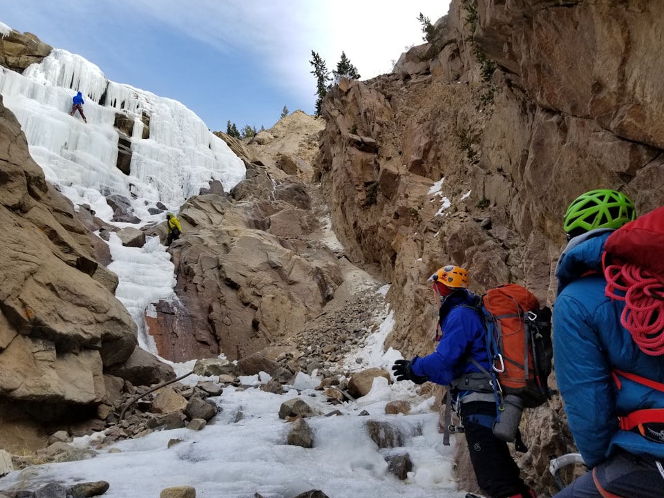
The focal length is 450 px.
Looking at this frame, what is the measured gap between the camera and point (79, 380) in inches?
313

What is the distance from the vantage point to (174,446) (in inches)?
250

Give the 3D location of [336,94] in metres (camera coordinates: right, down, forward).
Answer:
(0.24, -7.72, 22.69)

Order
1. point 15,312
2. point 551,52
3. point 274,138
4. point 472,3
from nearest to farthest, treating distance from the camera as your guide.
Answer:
point 551,52, point 15,312, point 472,3, point 274,138

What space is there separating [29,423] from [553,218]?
8.37 meters

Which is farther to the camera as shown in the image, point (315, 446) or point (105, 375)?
point (105, 375)

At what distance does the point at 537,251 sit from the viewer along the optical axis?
607 centimetres

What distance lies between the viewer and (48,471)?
515cm

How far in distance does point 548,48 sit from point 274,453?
586 centimetres

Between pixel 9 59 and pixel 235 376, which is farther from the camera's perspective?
pixel 9 59

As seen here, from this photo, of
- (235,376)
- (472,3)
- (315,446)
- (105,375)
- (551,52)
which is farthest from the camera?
(472,3)

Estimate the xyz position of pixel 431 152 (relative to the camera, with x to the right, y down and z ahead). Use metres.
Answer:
(3.56, -3.47, 16.27)

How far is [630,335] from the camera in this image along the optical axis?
74.2 inches

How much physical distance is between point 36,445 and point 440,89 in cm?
1745

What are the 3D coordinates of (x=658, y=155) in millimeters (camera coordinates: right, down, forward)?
(2836, -818, 3963)

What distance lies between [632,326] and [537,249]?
4.58 m

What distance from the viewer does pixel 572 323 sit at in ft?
6.65

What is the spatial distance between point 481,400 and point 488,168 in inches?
287

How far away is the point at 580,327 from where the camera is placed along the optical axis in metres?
1.99

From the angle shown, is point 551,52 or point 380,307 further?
point 380,307

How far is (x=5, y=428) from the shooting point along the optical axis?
6871mm

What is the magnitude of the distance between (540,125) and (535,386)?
3.83 metres

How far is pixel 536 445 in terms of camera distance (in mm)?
4380
